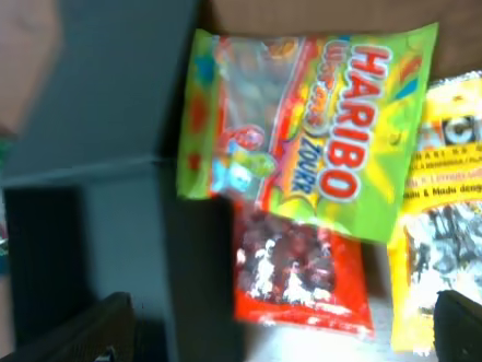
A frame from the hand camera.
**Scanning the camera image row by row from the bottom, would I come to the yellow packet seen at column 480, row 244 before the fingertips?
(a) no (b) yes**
a

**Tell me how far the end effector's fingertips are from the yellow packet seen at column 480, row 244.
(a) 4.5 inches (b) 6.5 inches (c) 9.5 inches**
b

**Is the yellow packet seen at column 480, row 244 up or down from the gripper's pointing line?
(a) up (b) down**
b

